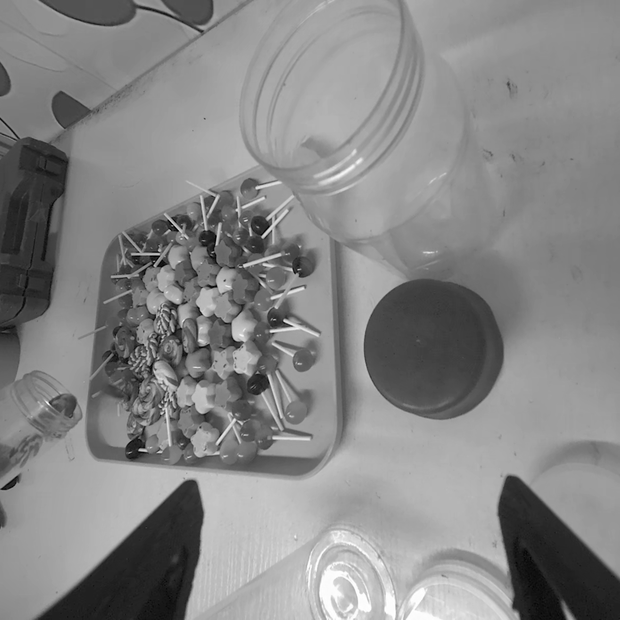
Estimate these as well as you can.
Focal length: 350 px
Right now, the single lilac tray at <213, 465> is 20.1 centimetres from the gripper tips.
